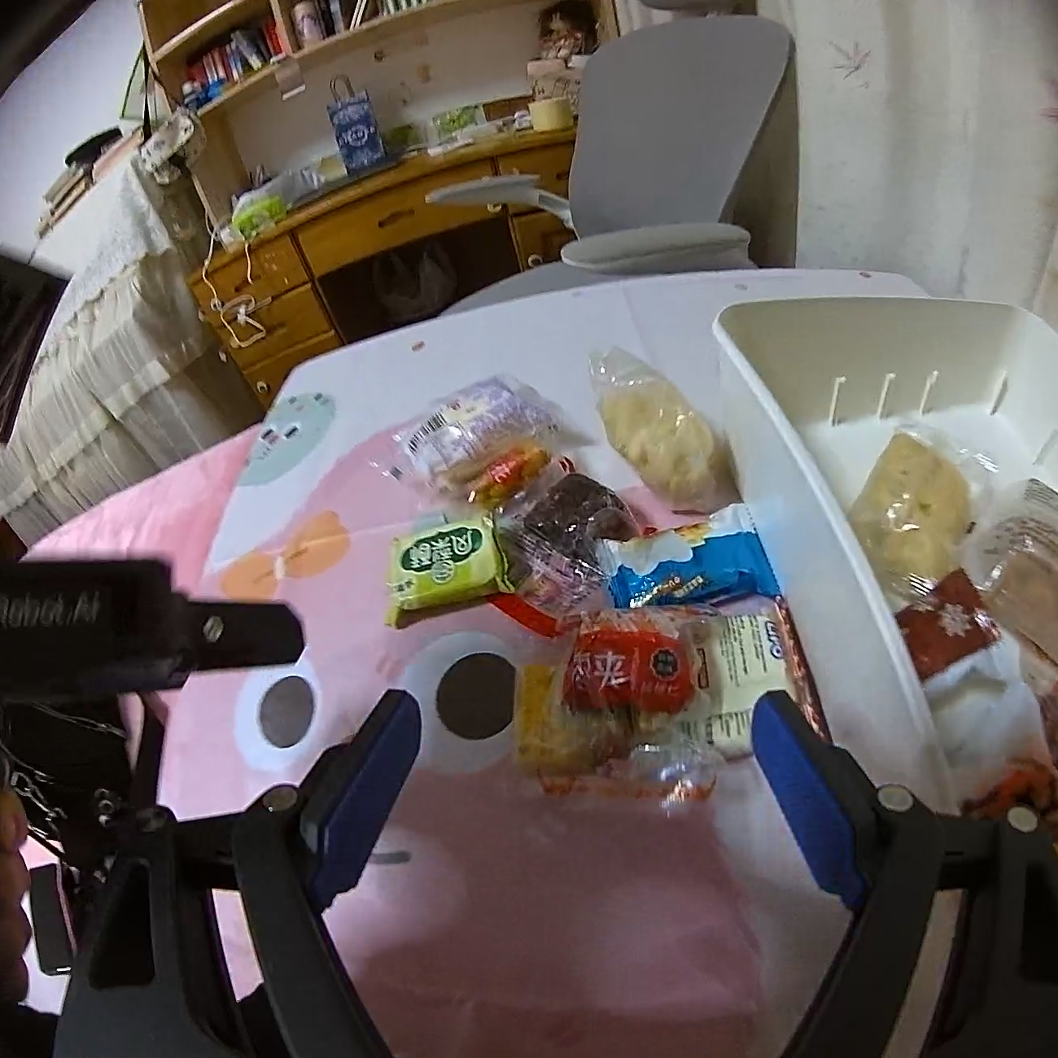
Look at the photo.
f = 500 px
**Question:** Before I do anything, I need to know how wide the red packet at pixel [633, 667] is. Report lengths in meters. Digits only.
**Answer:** 0.045

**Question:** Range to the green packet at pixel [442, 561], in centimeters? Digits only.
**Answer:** 23.7

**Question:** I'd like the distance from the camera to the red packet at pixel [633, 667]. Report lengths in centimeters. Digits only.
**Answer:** 16.7

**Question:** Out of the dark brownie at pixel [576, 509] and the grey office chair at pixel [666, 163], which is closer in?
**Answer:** dark brownie

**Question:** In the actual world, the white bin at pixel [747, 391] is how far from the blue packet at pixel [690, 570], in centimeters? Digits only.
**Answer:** 8.0

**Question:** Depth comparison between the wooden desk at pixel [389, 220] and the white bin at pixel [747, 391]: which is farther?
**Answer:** wooden desk

